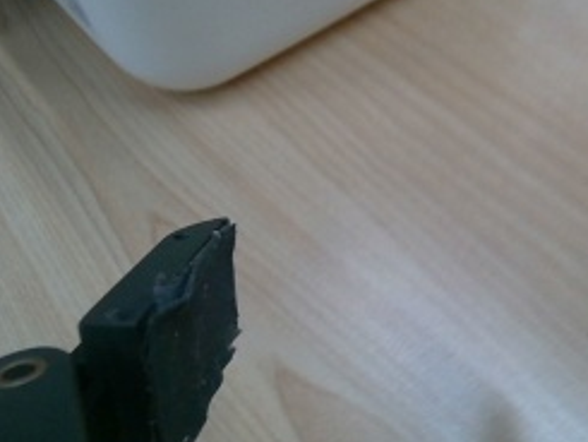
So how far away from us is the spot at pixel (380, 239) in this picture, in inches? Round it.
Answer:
7 in.
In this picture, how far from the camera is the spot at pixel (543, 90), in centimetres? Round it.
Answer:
20 cm.
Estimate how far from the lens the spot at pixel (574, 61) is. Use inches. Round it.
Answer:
8 in.
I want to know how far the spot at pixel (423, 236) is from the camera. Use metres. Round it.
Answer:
0.17 m.
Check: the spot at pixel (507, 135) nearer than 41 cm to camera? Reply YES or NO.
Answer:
YES.
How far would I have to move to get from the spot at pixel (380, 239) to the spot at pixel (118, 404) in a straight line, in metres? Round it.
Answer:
0.11 m.
